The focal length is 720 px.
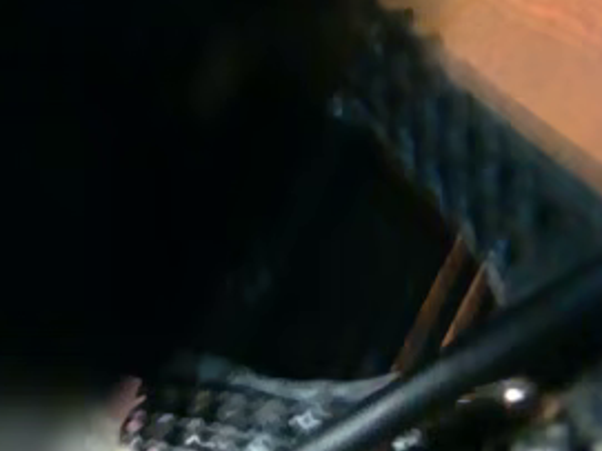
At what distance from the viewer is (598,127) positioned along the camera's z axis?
518mm

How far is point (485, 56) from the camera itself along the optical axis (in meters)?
0.72

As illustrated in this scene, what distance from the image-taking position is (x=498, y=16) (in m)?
0.75

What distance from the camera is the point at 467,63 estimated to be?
2.429 feet
